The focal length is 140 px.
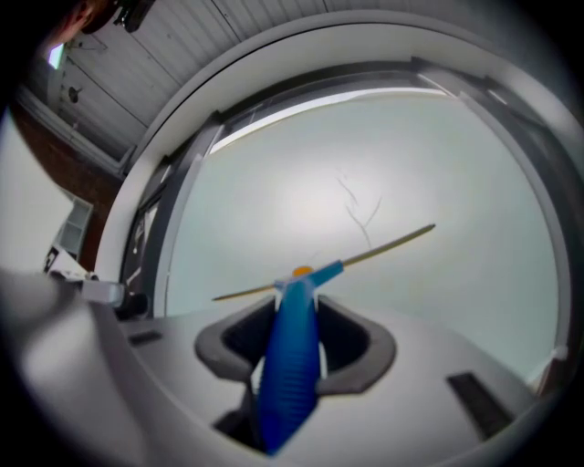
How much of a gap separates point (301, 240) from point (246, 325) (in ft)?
0.860

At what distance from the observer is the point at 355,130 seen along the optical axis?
386 mm

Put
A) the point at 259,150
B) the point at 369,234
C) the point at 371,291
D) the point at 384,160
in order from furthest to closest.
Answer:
the point at 259,150 → the point at 384,160 → the point at 369,234 → the point at 371,291

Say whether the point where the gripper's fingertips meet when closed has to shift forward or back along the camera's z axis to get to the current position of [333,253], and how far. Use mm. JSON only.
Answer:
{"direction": "forward", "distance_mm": 180}

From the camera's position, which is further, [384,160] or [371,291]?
[384,160]

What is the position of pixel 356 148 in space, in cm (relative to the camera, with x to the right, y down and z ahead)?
(18.8, -25.0, 36.0)

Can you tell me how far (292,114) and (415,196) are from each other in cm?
64.5

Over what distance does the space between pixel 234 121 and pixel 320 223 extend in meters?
1.236

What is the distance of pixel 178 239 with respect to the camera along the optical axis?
543 millimetres

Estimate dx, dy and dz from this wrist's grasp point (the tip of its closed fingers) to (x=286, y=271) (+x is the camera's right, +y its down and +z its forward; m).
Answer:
(-0.013, 0.043, 0.203)

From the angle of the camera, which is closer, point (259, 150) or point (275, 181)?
point (275, 181)

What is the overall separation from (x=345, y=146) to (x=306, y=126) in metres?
0.223

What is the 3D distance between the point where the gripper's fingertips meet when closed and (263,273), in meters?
0.238

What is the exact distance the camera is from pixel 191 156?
0.669 m

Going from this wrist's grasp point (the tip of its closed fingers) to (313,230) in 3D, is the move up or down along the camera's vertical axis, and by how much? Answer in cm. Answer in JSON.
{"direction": "up", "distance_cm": 5.3}

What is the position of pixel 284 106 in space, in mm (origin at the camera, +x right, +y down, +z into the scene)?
(-74, -889, 782)

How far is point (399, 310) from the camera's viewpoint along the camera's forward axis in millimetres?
202

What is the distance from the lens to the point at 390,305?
21.2 centimetres

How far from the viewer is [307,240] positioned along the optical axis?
0.317 m

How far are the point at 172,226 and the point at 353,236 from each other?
2.592 ft

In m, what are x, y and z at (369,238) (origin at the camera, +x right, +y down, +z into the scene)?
(0.158, 0.018, 0.270)

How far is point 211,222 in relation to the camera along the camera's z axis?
1.565 ft

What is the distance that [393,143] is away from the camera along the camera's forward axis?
32.0 cm

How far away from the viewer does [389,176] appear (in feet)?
0.971

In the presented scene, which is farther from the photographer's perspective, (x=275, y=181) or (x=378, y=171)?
(x=275, y=181)

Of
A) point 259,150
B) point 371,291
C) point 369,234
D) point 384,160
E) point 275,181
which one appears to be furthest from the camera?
point 259,150

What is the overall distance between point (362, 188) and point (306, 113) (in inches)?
19.59
